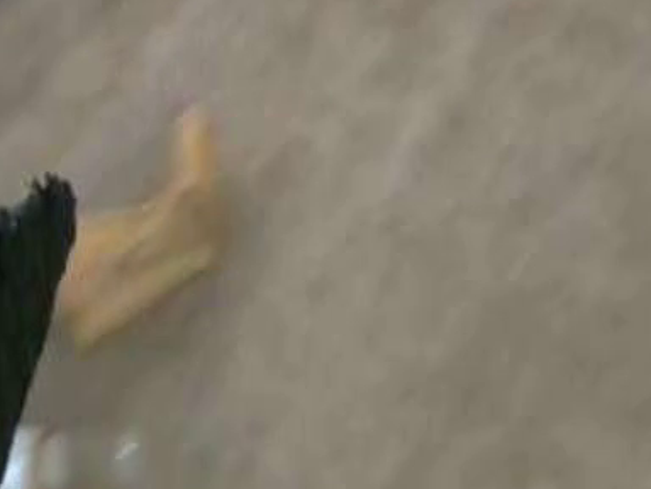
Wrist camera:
Depth to the spot at pixel column 567, row 440, please. No need to be exact. Answer: 60 cm
How far does the spot at pixel column 546, row 433 sit from the spot at pixel column 195, row 55? No need to be exact. Answer: 45 cm
Looking at this photo, what's the depth of the spot at pixel column 455, row 151? No need to be exact. Answer: 74 cm
Now find how far the spot at pixel column 246, row 21 is from the spot at pixel column 567, row 440. No need to be exact. Answer: 46 cm
